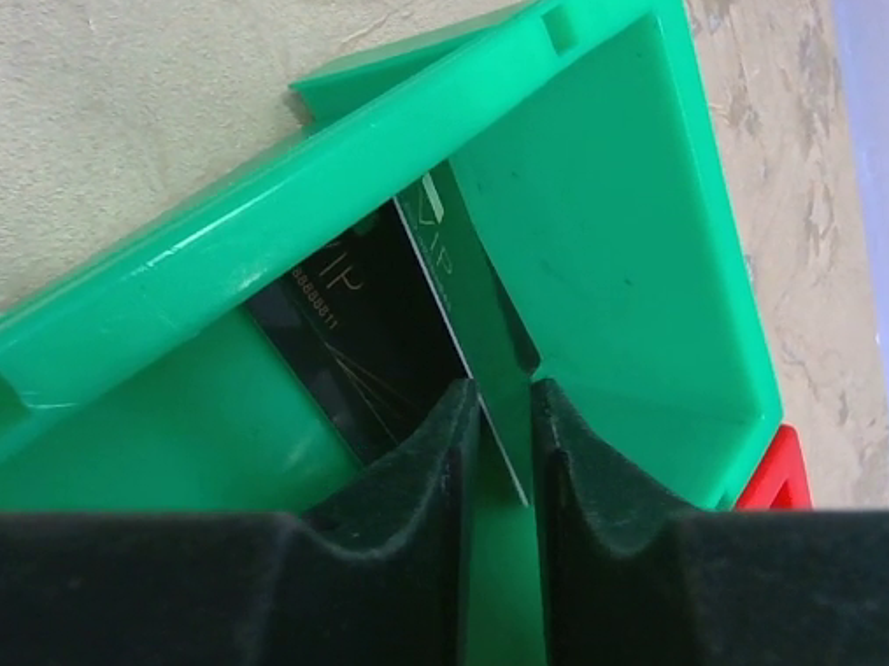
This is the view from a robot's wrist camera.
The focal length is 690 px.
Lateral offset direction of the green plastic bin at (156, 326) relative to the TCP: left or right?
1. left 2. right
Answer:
1
